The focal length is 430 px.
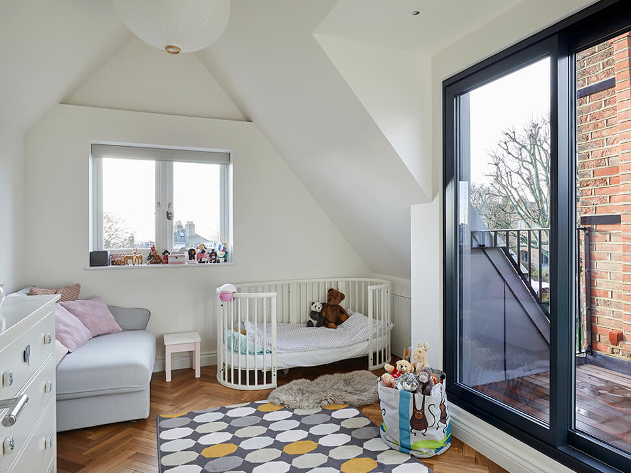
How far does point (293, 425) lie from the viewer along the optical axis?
2571 millimetres

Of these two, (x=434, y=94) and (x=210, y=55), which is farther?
(x=210, y=55)

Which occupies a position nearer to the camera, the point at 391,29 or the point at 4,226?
the point at 391,29

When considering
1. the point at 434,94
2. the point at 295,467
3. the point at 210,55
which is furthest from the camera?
the point at 210,55

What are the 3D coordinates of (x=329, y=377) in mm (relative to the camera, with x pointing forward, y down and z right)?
(3316, 1098, 113)

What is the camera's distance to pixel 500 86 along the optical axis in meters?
2.16

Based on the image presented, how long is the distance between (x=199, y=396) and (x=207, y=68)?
2766 millimetres

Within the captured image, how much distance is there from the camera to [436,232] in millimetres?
2527

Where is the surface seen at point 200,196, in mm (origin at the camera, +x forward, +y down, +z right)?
(4005, -371, -1070)

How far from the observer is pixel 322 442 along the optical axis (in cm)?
236

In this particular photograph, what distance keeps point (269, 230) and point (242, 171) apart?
1.98 feet

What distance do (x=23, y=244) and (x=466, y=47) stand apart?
3381 mm

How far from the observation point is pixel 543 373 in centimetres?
196

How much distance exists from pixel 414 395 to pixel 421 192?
1161mm

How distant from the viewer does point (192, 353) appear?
3.75 meters

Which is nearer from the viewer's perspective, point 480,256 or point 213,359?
point 480,256

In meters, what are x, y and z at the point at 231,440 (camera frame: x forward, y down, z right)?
(2.41, 1.15, -0.47)

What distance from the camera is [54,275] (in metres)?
3.41

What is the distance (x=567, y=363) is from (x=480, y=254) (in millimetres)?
701

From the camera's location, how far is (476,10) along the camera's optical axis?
203 centimetres

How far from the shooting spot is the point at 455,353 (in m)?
2.45

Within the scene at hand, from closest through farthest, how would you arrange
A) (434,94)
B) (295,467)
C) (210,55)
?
(295,467) < (434,94) < (210,55)

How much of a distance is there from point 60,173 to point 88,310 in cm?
113
